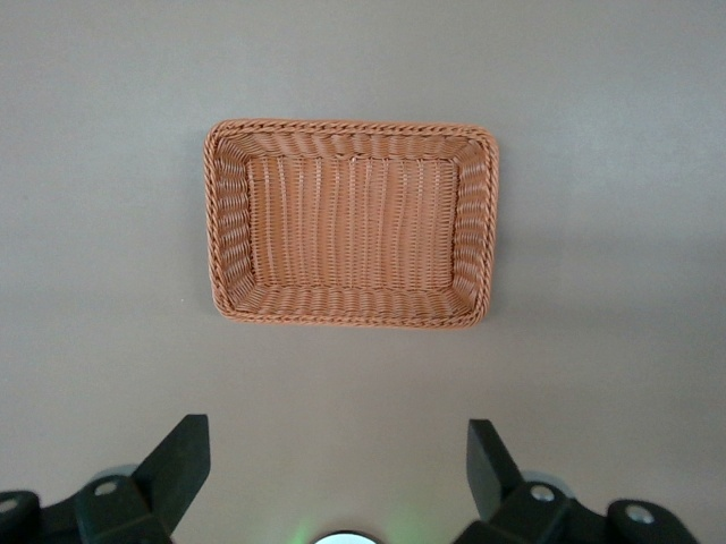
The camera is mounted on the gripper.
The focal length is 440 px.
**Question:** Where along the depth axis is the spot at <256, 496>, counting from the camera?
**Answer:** 26.3 inches

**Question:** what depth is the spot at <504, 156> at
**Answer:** 22.3 inches

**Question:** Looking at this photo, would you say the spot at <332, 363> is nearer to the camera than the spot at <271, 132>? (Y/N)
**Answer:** N

